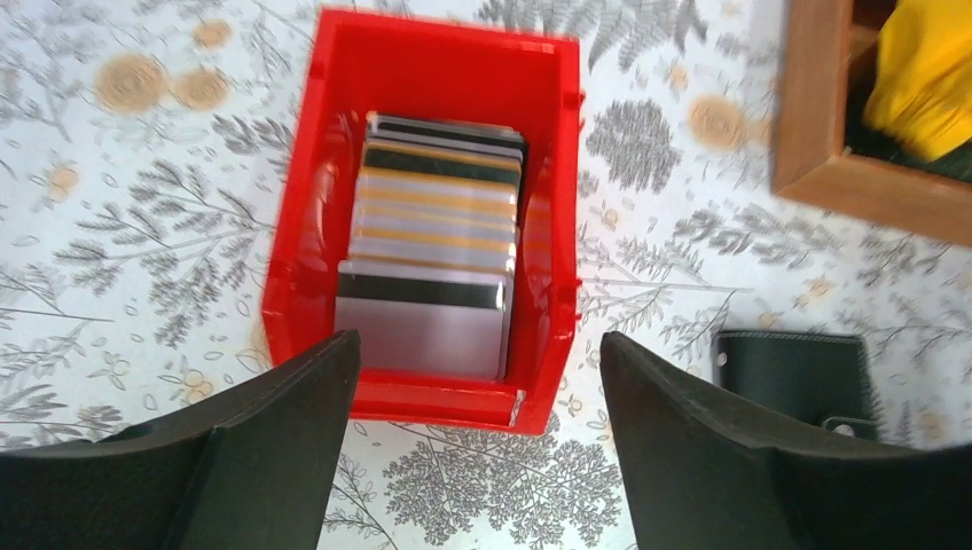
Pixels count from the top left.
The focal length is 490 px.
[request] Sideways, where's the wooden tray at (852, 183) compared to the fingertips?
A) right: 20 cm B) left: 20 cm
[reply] A
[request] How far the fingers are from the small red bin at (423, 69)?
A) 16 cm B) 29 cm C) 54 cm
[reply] A
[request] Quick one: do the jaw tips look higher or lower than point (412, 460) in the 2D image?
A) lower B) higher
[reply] B
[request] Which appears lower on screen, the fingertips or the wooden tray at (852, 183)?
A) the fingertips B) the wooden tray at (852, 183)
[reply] A
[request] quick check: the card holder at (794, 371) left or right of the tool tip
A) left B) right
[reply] B
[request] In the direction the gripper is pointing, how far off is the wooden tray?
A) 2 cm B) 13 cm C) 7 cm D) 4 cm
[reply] B
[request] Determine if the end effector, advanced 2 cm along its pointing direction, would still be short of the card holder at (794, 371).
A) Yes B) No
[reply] A
